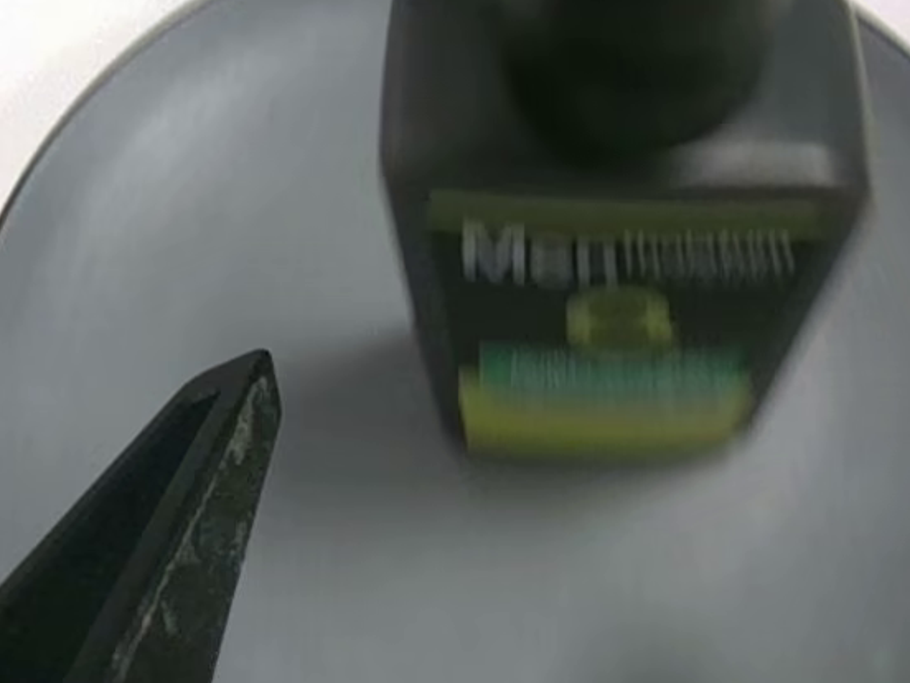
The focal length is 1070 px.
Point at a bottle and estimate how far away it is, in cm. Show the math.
Position in the image: (625, 164)
Opposite edges: (381, 133), (866, 133)
Size in pixels = 866 − 381 = 485 px
Actual size ≈ 6.1 cm
Depth = focal length × actual size ÷ size in pixels = 1070 × 6.1 ÷ 485 = 13.5 cm
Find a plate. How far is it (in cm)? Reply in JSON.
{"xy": [582, 670], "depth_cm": 21.0}
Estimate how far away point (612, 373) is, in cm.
18.3
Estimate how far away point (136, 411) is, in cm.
22.9
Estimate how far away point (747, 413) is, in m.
0.208
